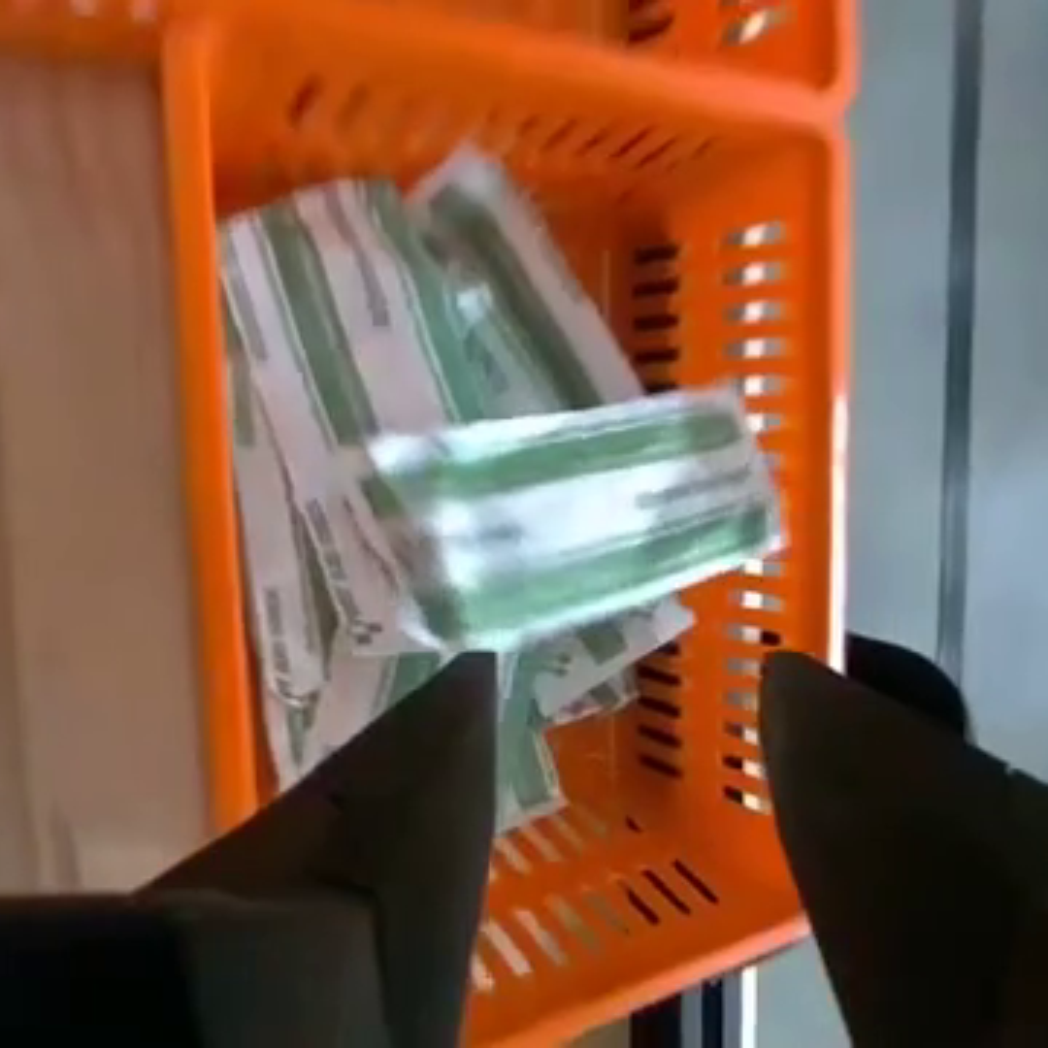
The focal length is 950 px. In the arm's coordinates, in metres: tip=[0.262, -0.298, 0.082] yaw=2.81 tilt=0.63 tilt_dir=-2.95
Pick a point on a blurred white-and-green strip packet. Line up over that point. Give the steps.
Blurred white-and-green strip packet: pixel (569, 510)
Where the gripper would land: (486, 636)
Offset right in the picture ≈ 0.017 m
Offset up in the picture ≈ 0.019 m
Picture right, in the arm's axes = (cos(yaw), sin(yaw)) = (cos(2.81), sin(2.81)) = (-0.946, 0.326)
Picture up, in the arm's axes = (-sin(yaw), cos(yaw)) = (-0.326, -0.946)
Move = offset right × picture right + offset up × picture up = 0.017 × (-0.946, 0.326) + 0.019 × (-0.326, -0.946) = (-0.022, -0.012) m
New position = tip + move = (0.262, -0.298) + (-0.022, -0.012) = (0.240, -0.310) m
Length of the move = √((-0.022)² + (-0.012)²) = 0.025 m
Lined up already (within 0.02 m)? 0.025 ≥ 0.02, so no
